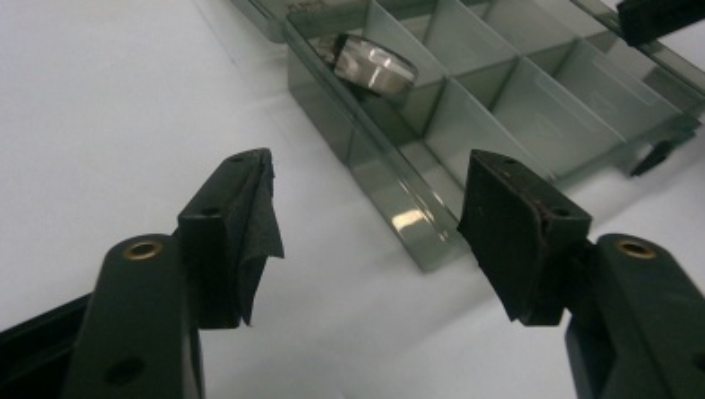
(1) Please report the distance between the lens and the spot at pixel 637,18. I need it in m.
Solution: About 0.226 m
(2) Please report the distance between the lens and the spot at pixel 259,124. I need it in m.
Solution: About 0.195 m
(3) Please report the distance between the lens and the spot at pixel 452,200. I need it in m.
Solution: About 0.186 m
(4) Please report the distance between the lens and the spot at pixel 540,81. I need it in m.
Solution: About 0.189 m
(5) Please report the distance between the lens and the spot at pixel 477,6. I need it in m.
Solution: About 0.249 m
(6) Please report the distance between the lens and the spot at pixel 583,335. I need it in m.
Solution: About 0.074 m
